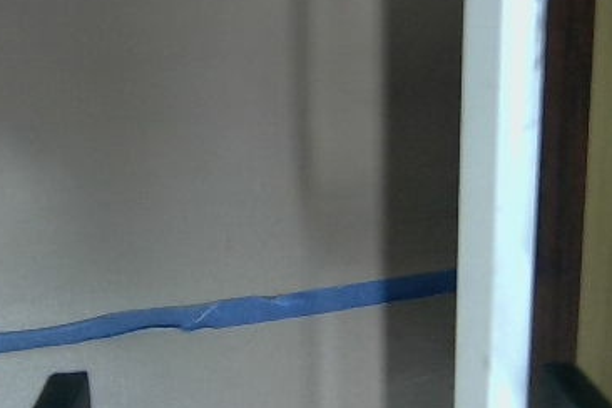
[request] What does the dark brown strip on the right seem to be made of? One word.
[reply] Wood
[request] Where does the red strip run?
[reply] The strip is blue, not red; it runs across the lower part.
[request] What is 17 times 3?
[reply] 17 times 3 is 51.
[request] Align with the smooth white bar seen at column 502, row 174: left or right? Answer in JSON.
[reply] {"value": "right"}
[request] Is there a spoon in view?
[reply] No, there's no spoon.
